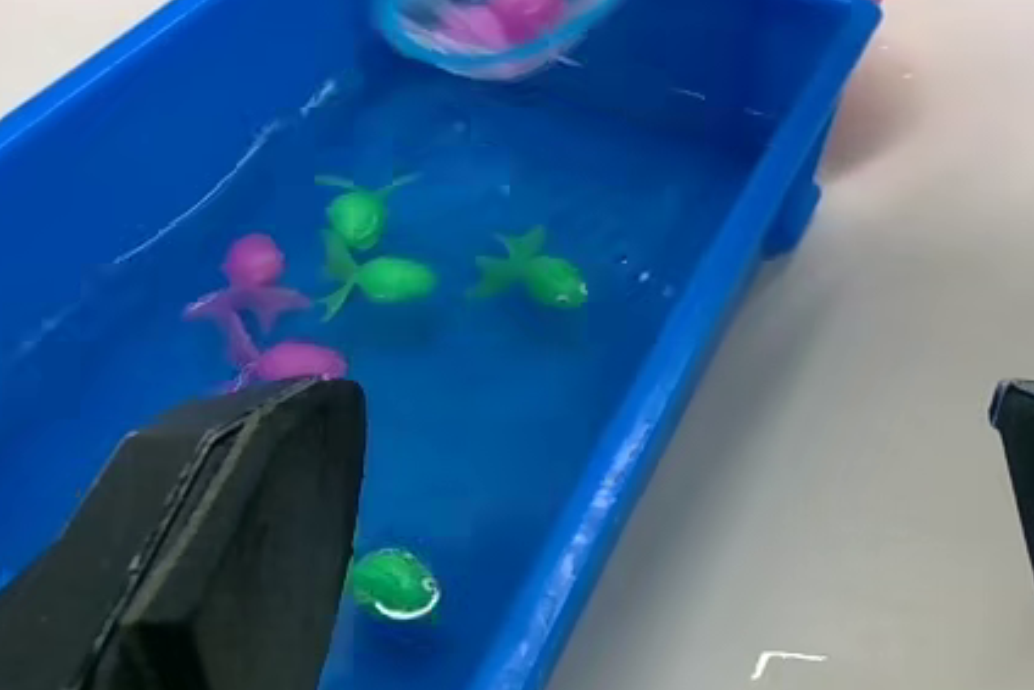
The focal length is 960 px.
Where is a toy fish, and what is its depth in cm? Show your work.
Position in the image: (547, 276)
Edge pixels: (478, 258), (577, 270)
Size in pixels = sqrt((577 - 478)^2 + (270 - 258)^2) = 100 px
Physical size ≈ 3.3 cm
Distance from the camera = focal length * physical size / size in pixels = 960 * 3.3 / 100 = 31.7 cm
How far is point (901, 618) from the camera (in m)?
0.262
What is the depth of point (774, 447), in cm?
29.9
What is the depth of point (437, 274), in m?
0.317
